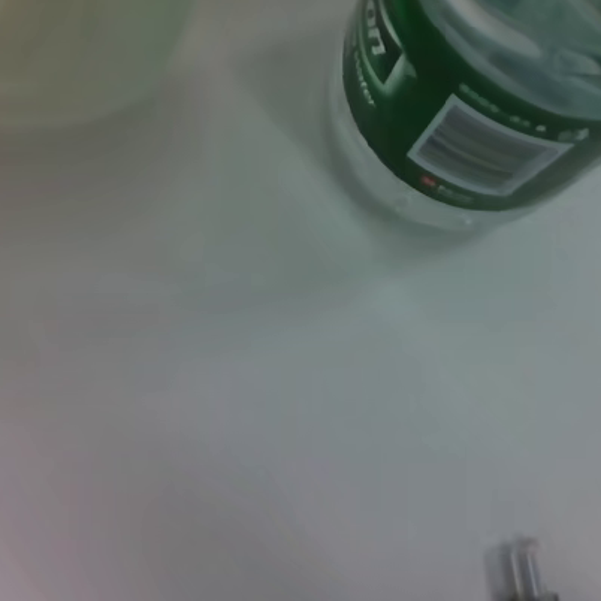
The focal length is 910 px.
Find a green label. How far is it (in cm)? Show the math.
Position in the image: (477, 148)
Endpoints: (356, 10), (570, 183)
Span in pixels = √((570 - 356)² + (183 - 10)²) = 275 px
Real span ≈ 5.2 cm
Distance from the camera = focal length × real span / span in pixels = 910 × 5.2 / 275 = 17.2 cm
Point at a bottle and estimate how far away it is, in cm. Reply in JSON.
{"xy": [537, 21], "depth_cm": 12.4}
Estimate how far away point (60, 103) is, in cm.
20.5
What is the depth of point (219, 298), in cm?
20.3
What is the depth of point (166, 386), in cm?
19.8
